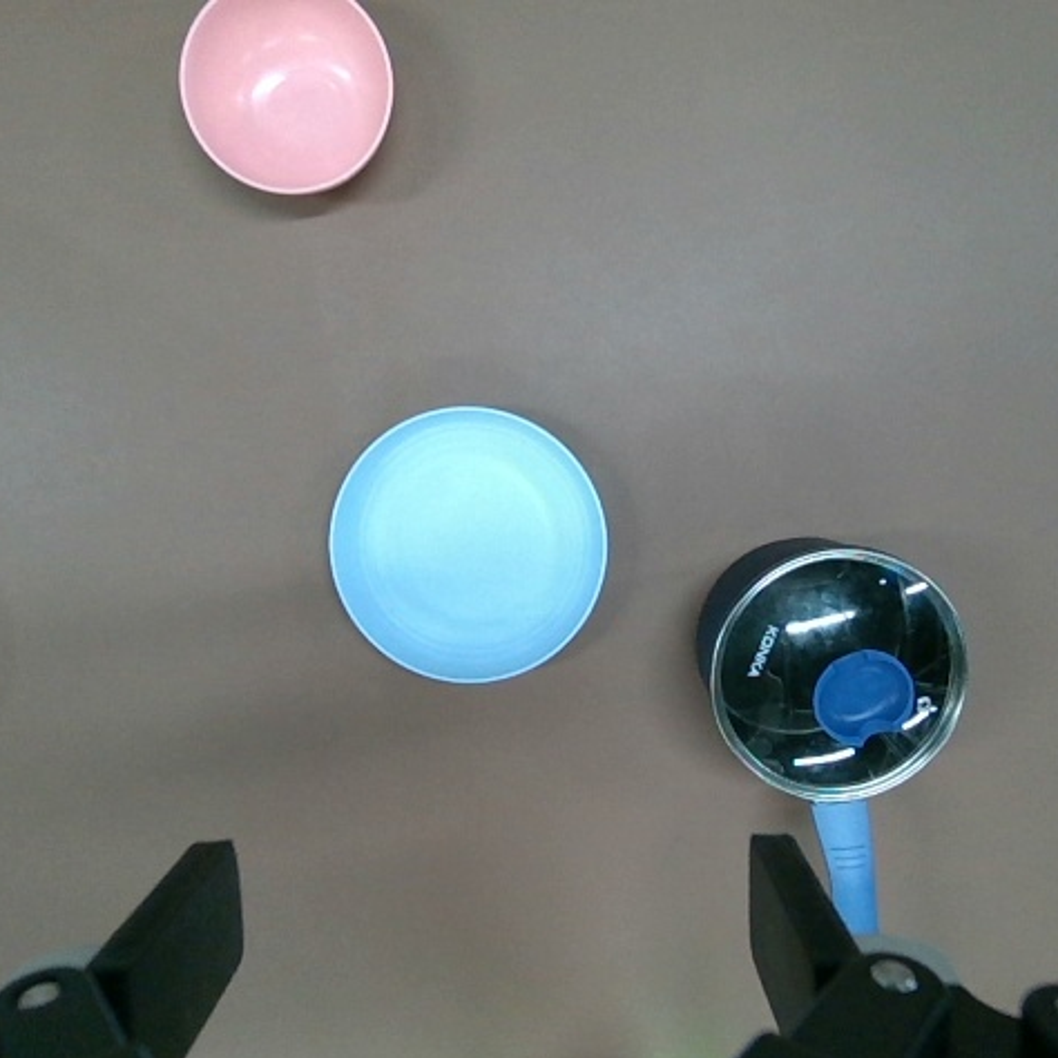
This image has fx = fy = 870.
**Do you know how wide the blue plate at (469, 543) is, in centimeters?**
20.2 cm

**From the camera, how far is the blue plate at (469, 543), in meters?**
0.647 m

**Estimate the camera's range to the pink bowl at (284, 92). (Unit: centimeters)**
58.9 cm

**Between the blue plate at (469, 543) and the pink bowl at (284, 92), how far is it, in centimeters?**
33.8 cm

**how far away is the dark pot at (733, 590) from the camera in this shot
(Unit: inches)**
23.6 in

